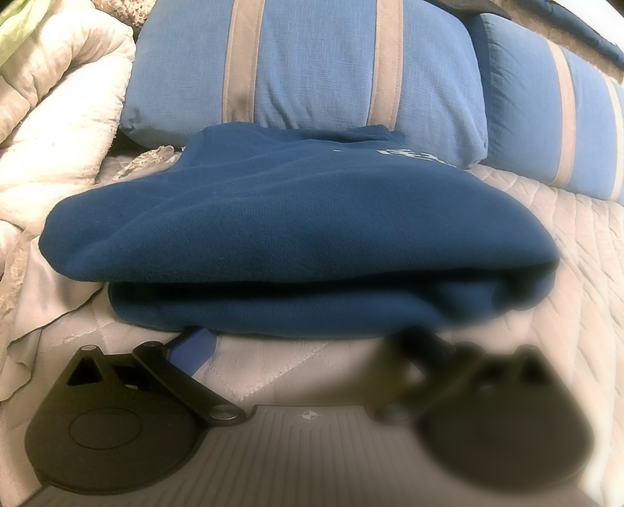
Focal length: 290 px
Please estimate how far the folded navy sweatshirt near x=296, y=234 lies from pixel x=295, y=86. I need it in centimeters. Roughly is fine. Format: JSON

{"estimate_cm": 31}

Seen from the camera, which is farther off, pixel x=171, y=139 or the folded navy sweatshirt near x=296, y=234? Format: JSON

{"estimate": "pixel x=171, y=139"}

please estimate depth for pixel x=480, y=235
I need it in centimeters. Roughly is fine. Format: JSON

{"estimate_cm": 10}

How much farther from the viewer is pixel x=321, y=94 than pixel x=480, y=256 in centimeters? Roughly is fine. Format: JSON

{"estimate_cm": 23}

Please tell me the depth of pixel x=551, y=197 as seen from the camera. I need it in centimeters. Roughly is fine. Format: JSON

{"estimate_cm": 34}

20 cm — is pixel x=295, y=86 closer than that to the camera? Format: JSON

{"estimate": false}

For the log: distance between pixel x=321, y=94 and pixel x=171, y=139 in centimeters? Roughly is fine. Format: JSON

{"estimate_cm": 21}

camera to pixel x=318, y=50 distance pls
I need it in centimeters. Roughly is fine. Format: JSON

{"estimate_cm": 30}

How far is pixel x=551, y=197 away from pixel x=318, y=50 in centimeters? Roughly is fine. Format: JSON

{"estimate_cm": 42}

